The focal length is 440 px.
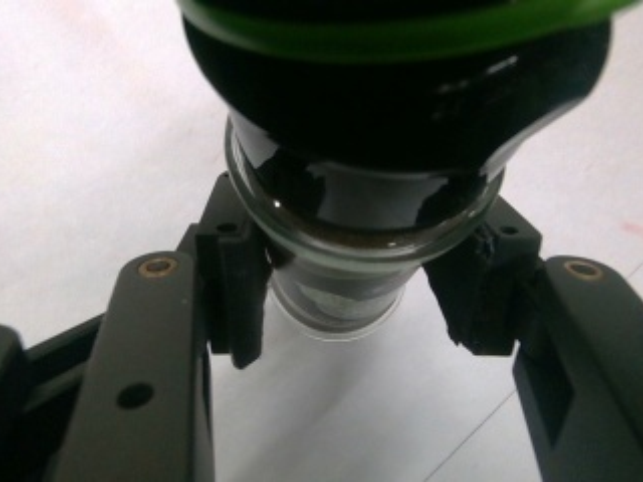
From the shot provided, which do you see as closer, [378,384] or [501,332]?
[501,332]

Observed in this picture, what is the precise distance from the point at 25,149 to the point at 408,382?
0.594ft

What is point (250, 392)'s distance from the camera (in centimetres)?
14.7

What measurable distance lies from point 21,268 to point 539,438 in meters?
0.17

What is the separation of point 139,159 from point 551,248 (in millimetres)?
174

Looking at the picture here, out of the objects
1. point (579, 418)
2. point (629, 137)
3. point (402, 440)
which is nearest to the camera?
point (579, 418)

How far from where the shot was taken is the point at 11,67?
19.8 centimetres

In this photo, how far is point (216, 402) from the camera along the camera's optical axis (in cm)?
14.5

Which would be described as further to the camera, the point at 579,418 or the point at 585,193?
the point at 585,193

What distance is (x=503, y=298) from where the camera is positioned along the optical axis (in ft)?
0.28

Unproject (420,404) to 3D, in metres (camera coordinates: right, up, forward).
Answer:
(0.034, -0.056, 0.149)

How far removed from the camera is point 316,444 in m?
0.14

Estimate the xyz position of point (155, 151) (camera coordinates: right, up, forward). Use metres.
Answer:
(-0.071, 0.038, 0.185)

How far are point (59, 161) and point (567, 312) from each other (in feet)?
0.63

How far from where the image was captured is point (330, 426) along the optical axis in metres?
0.14

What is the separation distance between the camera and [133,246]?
0.547ft

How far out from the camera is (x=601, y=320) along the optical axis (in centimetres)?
6.5

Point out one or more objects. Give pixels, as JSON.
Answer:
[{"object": "green band", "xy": [414, 31]}, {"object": "glass jar", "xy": [362, 201]}]
